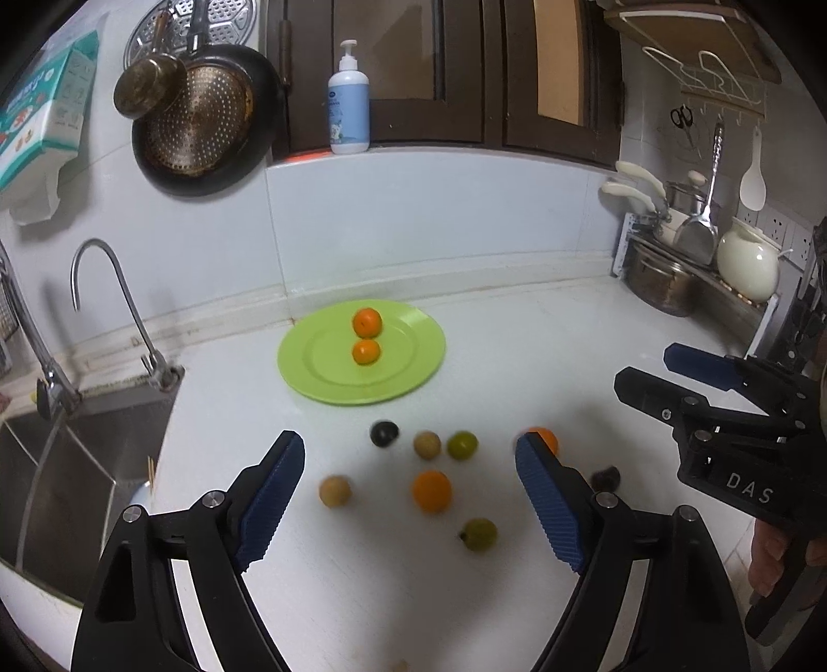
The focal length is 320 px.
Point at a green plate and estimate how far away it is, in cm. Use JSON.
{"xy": [317, 365], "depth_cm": 39.0}
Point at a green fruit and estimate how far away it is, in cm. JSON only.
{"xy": [478, 535], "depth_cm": 20.5}
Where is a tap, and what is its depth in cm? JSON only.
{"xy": [165, 376], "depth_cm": 37.2}
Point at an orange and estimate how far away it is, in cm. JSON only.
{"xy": [432, 486], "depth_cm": 23.7}
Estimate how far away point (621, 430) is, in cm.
29.8
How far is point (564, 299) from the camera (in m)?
0.544
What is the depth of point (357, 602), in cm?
17.9
